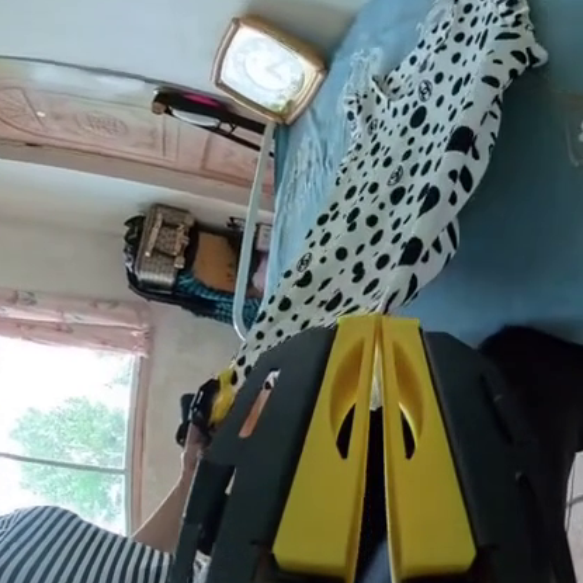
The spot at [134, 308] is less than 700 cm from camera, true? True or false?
True.
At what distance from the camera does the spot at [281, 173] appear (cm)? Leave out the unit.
164.9
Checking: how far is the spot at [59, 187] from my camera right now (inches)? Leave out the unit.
115.0
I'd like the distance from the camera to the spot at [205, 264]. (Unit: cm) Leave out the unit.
325.6
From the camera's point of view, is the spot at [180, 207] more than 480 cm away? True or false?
False.
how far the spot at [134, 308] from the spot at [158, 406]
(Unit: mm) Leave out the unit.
971
